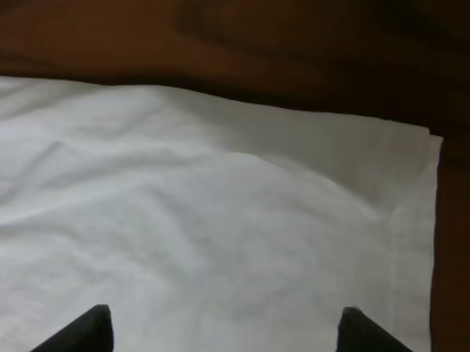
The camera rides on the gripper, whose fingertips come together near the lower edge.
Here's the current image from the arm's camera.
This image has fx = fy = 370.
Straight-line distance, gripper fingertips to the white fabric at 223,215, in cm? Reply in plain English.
The distance separating the white fabric at 223,215 from the fingertips is 10.1 cm.
